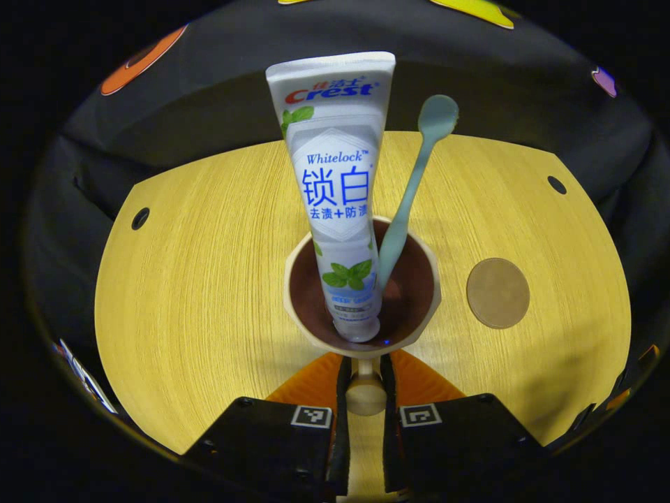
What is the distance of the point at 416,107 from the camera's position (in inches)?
11.51

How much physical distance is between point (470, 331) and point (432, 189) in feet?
0.694

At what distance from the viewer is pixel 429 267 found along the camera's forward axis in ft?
0.361

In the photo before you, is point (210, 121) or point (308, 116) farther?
point (210, 121)

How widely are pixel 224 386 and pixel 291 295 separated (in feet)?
0.655

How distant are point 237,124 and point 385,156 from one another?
28.0 centimetres

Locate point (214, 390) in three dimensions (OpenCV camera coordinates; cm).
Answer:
(-15.0, 18.0, 18.4)

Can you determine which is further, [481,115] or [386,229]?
[481,115]

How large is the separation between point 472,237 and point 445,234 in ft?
0.123

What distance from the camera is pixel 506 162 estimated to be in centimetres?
29.6

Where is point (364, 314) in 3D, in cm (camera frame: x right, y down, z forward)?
(1.4, 3.5, 10.4)

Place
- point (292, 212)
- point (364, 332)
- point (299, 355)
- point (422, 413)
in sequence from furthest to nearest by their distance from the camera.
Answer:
point (292, 212) → point (299, 355) → point (364, 332) → point (422, 413)

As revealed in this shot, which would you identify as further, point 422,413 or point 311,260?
point 311,260

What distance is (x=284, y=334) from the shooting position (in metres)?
0.211

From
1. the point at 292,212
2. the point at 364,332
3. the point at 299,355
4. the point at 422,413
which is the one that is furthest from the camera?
the point at 292,212

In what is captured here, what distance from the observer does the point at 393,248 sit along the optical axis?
107 millimetres

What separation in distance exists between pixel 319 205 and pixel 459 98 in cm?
40.9

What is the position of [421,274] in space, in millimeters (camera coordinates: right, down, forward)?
(49, 15, 119)

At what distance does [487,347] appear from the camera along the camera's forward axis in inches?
6.87

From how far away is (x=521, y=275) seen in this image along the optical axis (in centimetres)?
20.2

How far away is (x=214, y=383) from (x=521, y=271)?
404mm

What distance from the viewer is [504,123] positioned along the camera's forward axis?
0.938 ft

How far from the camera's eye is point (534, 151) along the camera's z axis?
12.38 inches
